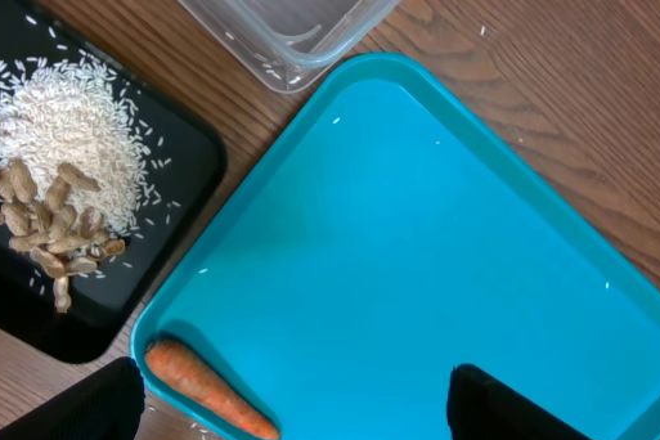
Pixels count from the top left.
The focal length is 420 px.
the teal tray @ 394,261 side relative to gripper (left/right):
Right.
the carrot @ 176,366 left-right relation to gripper:
Left.
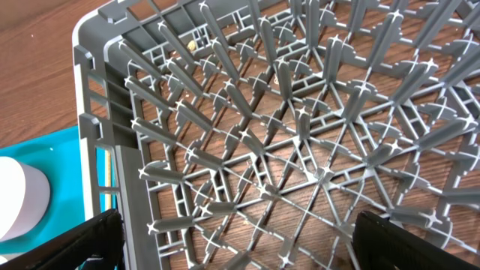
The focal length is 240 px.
the white bowl @ 24,182 side relative to gripper (left/right):
Left.
